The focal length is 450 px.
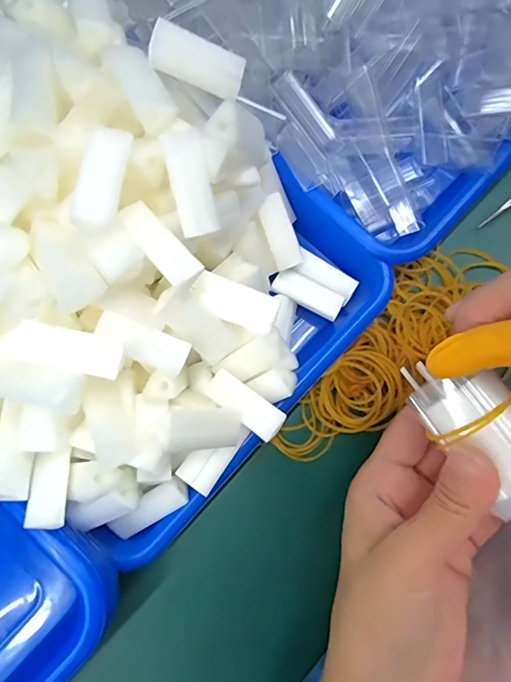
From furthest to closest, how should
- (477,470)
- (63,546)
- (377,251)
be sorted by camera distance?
(377,251) > (63,546) > (477,470)

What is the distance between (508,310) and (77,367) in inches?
7.15

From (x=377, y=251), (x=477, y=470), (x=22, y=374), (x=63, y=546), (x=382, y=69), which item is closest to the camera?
(x=477, y=470)

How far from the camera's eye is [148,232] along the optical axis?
0.208 metres

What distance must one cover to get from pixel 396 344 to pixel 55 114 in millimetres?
221

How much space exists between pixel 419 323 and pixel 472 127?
0.140m

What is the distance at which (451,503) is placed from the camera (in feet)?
0.576

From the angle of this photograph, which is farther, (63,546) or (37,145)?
(63,546)

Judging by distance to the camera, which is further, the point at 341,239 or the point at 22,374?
the point at 341,239

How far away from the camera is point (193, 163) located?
0.203m

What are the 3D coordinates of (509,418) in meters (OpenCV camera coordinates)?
(0.103, 0.031, 0.183)

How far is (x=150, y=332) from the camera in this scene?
22.1 centimetres

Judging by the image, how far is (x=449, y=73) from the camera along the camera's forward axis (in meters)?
0.306

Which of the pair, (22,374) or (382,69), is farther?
(382,69)

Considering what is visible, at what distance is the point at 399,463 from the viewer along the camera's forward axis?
219 millimetres

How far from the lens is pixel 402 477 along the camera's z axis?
0.216 m

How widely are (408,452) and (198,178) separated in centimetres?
16.4

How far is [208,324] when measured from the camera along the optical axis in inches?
9.34

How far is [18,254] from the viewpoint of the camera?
19.4cm

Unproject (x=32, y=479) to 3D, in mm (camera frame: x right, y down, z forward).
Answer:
(-104, 65, 211)

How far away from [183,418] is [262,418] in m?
0.049

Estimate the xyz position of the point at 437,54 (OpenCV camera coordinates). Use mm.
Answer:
(122, -191, 302)

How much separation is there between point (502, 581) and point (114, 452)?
213 mm
